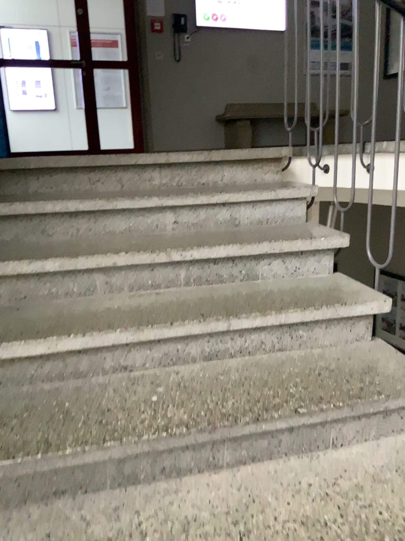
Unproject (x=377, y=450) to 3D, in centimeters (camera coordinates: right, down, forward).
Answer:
(49, 52, 126)

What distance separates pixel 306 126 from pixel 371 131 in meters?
0.58

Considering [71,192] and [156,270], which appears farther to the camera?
[71,192]

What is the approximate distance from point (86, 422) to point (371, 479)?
0.75 metres

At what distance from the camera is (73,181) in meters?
2.04

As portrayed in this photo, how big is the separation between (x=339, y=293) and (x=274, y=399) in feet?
1.67

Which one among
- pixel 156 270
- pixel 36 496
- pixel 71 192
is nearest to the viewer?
pixel 36 496

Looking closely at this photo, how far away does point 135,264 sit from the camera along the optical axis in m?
1.60

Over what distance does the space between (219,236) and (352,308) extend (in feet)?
1.96

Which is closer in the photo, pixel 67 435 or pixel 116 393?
pixel 67 435

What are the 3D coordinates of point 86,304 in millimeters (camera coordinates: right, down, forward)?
(-403, 139, 1577)

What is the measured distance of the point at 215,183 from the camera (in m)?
2.18

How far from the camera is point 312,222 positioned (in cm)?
195

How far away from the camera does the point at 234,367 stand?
1428 mm

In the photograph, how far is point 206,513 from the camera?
1064 mm

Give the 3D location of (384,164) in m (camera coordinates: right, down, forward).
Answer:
(0.61, -0.34, 1.52)

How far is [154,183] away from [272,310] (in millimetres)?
953

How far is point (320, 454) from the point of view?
124 cm

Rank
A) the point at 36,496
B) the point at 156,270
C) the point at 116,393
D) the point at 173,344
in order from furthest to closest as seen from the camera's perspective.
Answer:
the point at 156,270 → the point at 173,344 → the point at 116,393 → the point at 36,496

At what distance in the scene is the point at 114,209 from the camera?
1.87 m

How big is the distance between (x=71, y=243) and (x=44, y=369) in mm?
595

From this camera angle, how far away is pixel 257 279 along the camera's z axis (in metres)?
1.72

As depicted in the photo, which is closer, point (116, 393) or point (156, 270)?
point (116, 393)
